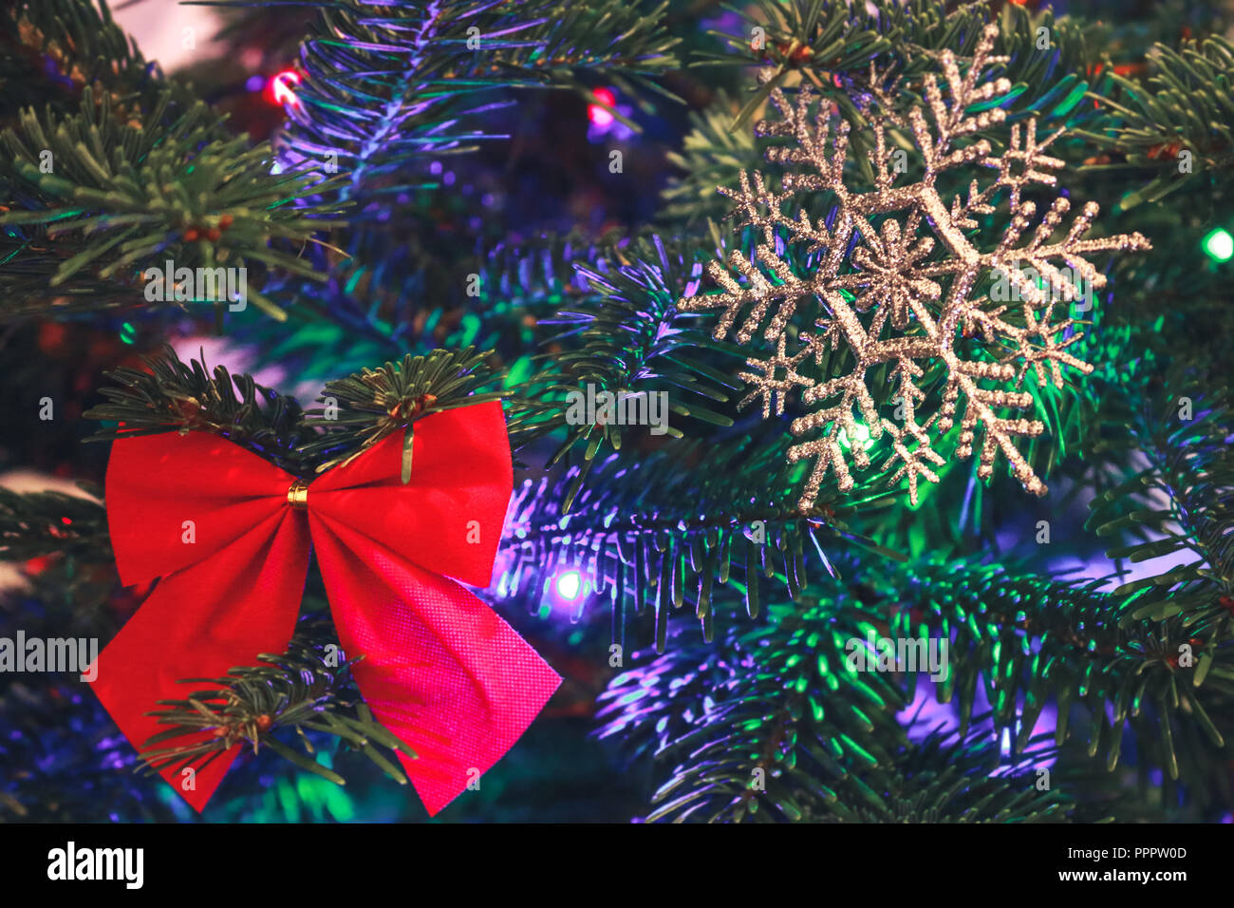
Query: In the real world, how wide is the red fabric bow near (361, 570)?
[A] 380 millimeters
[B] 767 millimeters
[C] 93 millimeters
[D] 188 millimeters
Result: C
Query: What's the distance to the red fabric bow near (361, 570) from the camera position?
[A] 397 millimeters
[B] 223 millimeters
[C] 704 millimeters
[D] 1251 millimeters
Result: B
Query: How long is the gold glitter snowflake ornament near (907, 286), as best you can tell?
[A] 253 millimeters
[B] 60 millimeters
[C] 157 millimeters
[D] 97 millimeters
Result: D
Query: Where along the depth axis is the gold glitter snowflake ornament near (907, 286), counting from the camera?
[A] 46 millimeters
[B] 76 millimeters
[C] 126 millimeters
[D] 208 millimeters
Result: D
